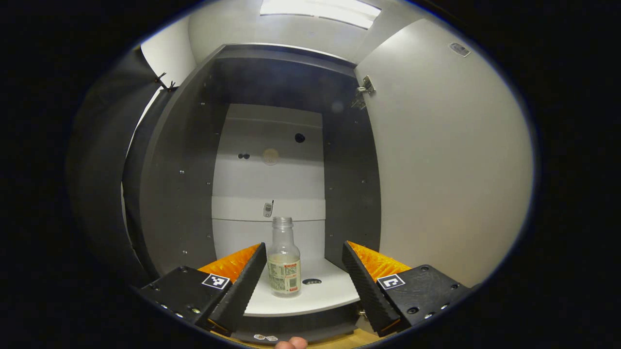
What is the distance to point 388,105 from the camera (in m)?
0.23

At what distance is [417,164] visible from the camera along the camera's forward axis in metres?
0.18

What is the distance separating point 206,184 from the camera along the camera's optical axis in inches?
13.33

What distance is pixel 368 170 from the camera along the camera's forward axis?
289mm

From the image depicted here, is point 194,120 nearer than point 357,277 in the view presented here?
No

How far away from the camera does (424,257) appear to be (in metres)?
0.14

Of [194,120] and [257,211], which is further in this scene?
[257,211]

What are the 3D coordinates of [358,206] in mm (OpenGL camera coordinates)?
(104, -77, -313)

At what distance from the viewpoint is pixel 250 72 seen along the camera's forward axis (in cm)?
28.8

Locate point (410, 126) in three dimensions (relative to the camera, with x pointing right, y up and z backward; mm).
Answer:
(153, 84, -191)

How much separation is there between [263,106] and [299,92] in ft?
0.50

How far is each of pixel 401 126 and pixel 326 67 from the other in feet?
0.80

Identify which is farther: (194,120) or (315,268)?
(315,268)

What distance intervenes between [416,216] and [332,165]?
0.30 metres

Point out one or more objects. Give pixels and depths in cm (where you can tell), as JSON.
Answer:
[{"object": "bottle", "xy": [284, 261], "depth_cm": 22.3}, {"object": "shelf", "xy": [320, 295]}]

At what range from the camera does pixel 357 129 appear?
328mm

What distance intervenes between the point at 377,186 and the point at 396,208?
2.45 inches

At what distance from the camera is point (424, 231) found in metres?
0.15
